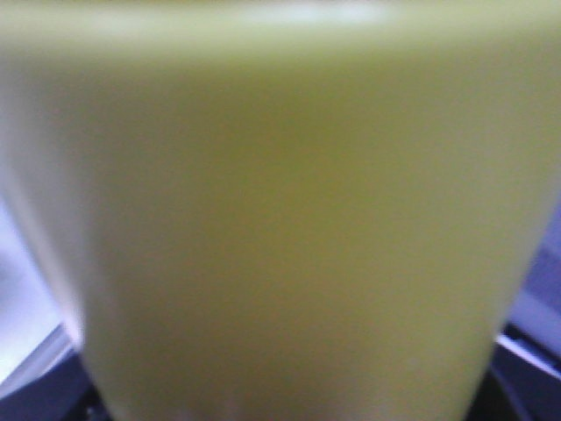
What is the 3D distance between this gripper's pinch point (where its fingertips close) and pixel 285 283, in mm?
35

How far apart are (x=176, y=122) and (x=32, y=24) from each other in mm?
41

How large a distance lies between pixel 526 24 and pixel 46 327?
22.0 centimetres

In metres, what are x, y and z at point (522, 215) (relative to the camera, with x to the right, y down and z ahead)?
(0.058, 0.004, 0.103)

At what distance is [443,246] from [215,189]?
0.163 feet

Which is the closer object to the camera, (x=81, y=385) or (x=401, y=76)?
(x=81, y=385)

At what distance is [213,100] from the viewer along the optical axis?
86 millimetres

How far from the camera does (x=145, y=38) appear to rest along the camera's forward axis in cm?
9.2

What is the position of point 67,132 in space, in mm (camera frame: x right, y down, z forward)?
(-41, -13, 85)

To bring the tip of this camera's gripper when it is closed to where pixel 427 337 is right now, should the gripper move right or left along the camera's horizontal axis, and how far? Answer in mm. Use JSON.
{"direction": "right", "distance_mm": 30}

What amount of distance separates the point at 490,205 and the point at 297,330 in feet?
0.16

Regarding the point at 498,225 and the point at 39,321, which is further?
the point at 39,321

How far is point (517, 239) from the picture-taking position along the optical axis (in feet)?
0.34

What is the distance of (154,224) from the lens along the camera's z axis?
0.278 feet

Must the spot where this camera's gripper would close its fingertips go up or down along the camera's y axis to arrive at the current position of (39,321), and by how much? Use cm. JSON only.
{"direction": "down", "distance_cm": 2.5}

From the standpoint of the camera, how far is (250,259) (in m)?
0.08

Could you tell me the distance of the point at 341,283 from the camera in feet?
0.28

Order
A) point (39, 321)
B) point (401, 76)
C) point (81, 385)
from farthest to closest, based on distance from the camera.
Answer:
point (39, 321), point (401, 76), point (81, 385)

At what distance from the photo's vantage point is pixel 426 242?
91 millimetres

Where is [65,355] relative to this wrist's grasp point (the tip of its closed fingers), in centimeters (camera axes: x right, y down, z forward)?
(-10.7, 4.4, 9.8)

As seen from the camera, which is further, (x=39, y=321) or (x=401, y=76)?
(x=39, y=321)

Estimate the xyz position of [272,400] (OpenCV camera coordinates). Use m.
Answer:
(-0.001, 0.043, 0.094)

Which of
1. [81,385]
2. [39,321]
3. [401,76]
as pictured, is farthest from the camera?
[39,321]

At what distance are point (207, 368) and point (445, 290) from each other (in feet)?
0.18

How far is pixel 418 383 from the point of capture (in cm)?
6.8

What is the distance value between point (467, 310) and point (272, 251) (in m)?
0.05

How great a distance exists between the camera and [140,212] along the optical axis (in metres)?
0.09
